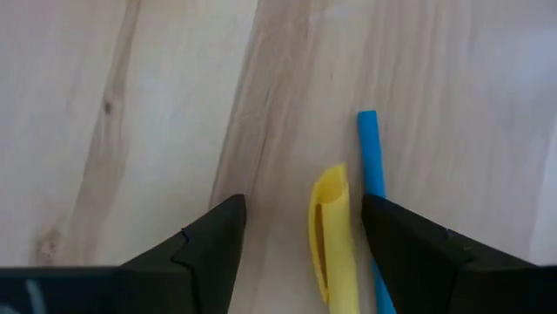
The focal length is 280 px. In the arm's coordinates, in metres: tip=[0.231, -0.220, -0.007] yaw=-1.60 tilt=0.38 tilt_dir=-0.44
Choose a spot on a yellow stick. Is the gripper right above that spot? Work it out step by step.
Yellow stick: pixel (332, 235)
Where the gripper would land: (300, 203)
Error right in the image ~ 0.009 m
Error up in the image ~ -0.011 m
Image right, in the arm's axes = (cos(yaw), sin(yaw)) = (cos(-1.60), sin(-1.60)) = (-0.029, -1.000)
Image up, in the arm's axes = (-sin(yaw), cos(yaw)) = (1.000, -0.029)
Move = error right * image right + error up * image up = 0.009 * (-0.029, -1.000) + (-0.011) * (1.000, -0.029) = (-0.011, -0.009) m
New position = tip + move = (0.231, -0.220) + (-0.011, -0.009) = (0.220, -0.229) m
Length of the move = sqrt((-0.011)**2 + (-0.009)**2) = 0.014 m
Lined up (within 0.02 m)? 0.014 < 0.02, so yes
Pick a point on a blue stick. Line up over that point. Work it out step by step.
Blue stick: pixel (372, 188)
Where the gripper would land: (300, 203)
Error right in the image ~ 0.028 m
Error up in the image ~ 0.007 m
Image right, in the arm's axes = (cos(yaw), sin(yaw)) = (cos(-1.60), sin(-1.60)) = (-0.029, -1.000)
Image up, in the arm's axes = (-sin(yaw), cos(yaw)) = (1.000, -0.029)
Move = error right * image right + error up * image up = 0.028 * (-0.029, -1.000) + 0.007 * (1.000, -0.029) = (0.006, -0.028) m
New position = tip + move = (0.231, -0.220) + (0.006, -0.028) = (0.237, -0.248) m
Length of the move = sqrt(0.006**2 + (-0.028)**2) = 0.029 m
Lined up to begin with (within 0.02 m)? 0.029 >= 0.02, so no
